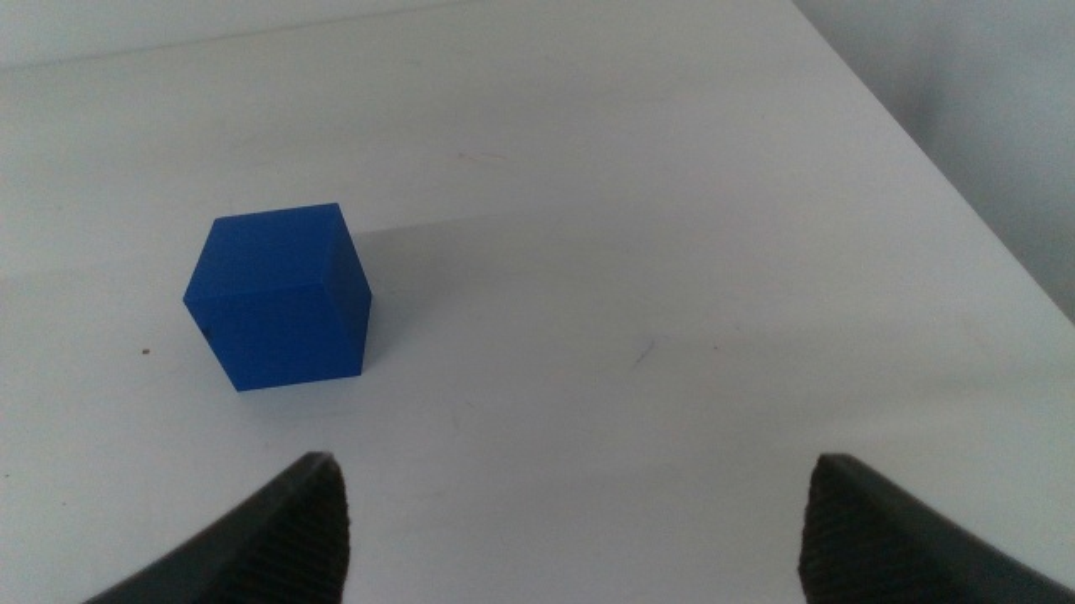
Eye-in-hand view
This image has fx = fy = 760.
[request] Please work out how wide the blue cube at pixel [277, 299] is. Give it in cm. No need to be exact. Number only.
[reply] 7
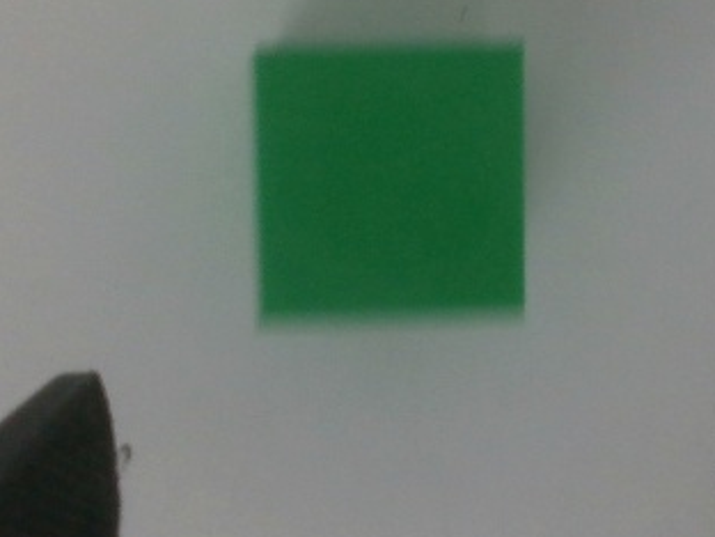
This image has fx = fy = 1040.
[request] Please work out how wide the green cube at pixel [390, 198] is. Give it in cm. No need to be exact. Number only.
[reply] 5
